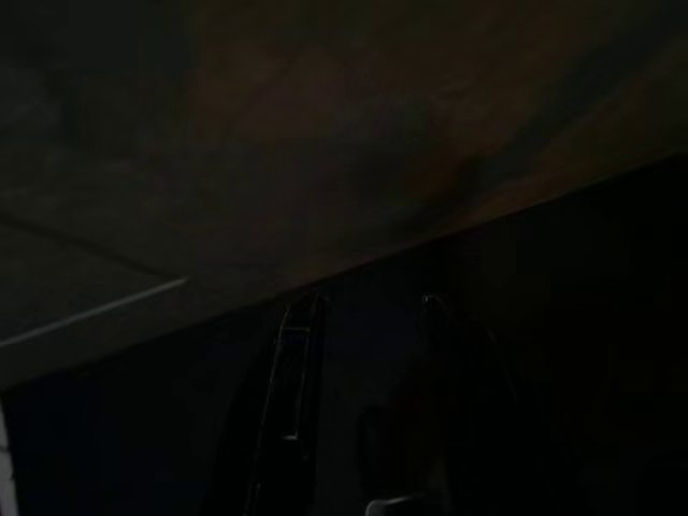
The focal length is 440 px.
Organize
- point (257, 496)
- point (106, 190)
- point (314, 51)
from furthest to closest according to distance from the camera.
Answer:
point (106, 190) > point (314, 51) > point (257, 496)

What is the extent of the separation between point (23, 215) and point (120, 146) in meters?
0.065

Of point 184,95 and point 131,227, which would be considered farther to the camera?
point 131,227

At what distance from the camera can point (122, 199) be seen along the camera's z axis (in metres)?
0.199

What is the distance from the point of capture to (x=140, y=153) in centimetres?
17.1

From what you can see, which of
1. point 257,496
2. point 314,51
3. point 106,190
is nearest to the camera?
point 257,496

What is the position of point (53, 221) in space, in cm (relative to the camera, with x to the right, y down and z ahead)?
(-13.5, -1.4, 20.1)

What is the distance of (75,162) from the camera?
16.6 centimetres

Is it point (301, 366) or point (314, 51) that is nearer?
point (301, 366)

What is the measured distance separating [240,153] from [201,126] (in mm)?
26

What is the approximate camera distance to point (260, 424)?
0.069 meters

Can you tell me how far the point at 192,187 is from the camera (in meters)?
0.206

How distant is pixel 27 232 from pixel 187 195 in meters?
0.075

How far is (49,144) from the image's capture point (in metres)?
0.152

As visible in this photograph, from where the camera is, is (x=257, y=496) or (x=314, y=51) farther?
(x=314, y=51)

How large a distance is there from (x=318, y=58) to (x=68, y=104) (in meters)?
0.081

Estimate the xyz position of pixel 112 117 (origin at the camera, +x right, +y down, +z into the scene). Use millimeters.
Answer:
(-79, -46, 148)

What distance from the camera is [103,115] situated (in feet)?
0.478

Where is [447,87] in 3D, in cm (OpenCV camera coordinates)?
(4.3, -7.1, 18.7)

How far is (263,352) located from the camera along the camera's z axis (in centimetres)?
8.3

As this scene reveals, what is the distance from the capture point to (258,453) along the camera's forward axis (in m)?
0.066

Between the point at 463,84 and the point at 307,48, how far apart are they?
3.09 inches

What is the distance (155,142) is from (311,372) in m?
0.127
